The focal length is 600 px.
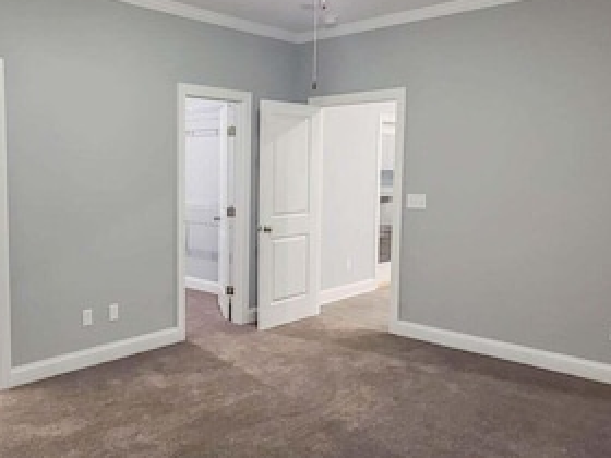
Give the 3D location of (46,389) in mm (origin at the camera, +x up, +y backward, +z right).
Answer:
(-1021, -3550, -1641)

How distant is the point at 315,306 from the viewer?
19.0 feet

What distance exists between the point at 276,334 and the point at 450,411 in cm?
172

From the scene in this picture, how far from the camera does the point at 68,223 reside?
3.79 m

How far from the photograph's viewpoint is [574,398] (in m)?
4.11

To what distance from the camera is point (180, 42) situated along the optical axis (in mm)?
4460

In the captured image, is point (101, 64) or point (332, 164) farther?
point (332, 164)

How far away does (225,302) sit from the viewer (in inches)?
215

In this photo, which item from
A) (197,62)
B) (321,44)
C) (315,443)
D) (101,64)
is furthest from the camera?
(321,44)

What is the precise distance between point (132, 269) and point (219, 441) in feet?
5.34

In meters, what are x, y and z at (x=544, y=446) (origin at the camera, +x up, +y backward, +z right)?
(-1.11, -3.41, 1.17)

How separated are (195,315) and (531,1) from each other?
3.64 metres

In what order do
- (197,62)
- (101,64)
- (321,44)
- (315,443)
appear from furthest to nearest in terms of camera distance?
(321,44)
(197,62)
(101,64)
(315,443)

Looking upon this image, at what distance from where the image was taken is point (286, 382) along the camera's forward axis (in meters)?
4.01

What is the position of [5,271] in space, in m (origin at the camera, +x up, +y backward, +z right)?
(-0.27, -3.43, -1.87)

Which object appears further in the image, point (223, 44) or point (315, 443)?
point (223, 44)

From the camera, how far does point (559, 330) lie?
4.60m

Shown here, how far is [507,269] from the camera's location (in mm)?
4791

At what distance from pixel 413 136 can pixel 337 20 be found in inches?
45.5

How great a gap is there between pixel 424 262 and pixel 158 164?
90.4 inches

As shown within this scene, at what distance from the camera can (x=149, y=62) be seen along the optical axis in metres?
4.22

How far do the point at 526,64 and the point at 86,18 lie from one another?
308 cm

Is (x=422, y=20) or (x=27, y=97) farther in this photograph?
(x=422, y=20)
